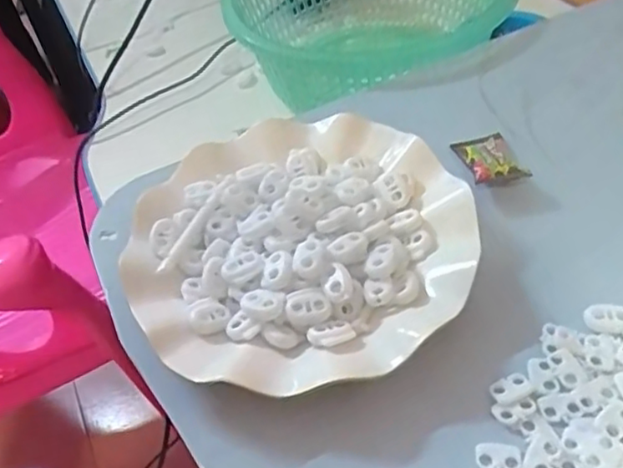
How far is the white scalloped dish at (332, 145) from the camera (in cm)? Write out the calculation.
Edge pixels: (121, 252), (481, 252)
Physical span ~ 19.3 cm
Span in the image = 481 - 121 = 360 px
Focal length ~ 650 px
Depth = focal length * physical span / span in the image = 650 * 19.3 / 360 = 34.8 cm
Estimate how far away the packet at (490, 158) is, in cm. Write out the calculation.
Edge pixels: (450, 144), (531, 175)
Physical span ~ 5.2 cm
Span in the image = sqrt((531 - 450)**2 + (175 - 144)**2) = 87 px
Depth = focal length * physical span / span in the image = 650 * 5.2 / 87 = 38.9 cm
